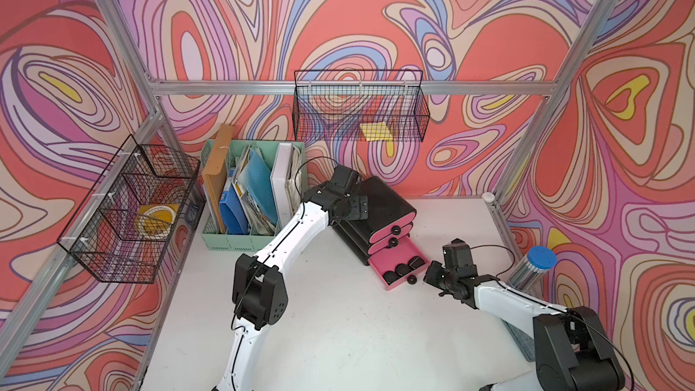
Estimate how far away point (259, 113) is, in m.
0.991
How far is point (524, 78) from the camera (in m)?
0.909
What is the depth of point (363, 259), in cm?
99.9
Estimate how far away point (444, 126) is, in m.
1.031
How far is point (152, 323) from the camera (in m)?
0.954
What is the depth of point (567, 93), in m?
0.894
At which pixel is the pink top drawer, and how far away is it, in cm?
(396, 229), 92.9 cm
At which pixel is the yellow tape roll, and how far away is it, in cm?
(154, 221), 71.1 cm
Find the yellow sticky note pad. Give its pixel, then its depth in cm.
(377, 131), 93.0 cm
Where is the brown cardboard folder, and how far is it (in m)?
(215, 178), 0.823 m
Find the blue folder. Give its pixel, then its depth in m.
(234, 216), 0.949 m
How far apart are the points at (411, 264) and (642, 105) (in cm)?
65.4
